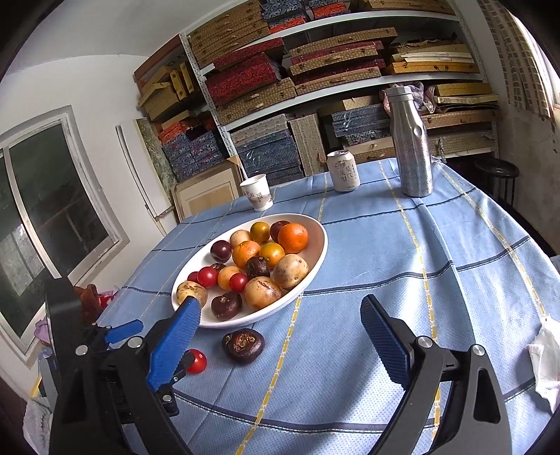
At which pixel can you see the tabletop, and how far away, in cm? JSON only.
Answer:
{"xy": [385, 252], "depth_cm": 26.9}

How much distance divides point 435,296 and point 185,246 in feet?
1.866

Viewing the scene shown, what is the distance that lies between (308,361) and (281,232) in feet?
0.614

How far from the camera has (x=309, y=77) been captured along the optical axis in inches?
40.23

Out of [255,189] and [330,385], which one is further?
[255,189]

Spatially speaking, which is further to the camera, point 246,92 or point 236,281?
point 246,92

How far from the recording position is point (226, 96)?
1077 mm

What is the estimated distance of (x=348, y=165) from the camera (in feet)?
1.444

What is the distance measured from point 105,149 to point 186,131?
2.188ft

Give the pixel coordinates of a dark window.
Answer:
[53, 196]

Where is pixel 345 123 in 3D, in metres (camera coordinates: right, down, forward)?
(0.382, -0.693, 1.120)

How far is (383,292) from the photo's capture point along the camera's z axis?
0.217m

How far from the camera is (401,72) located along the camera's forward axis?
79.0cm

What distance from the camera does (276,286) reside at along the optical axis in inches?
9.65

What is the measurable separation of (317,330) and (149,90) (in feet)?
6.198

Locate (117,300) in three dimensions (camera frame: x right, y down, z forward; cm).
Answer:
(-41.8, 15.8, 41.8)

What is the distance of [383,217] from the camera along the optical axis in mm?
338

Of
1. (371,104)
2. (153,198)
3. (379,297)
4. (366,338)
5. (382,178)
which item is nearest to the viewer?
(366,338)

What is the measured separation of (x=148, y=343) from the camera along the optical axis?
0.065 metres
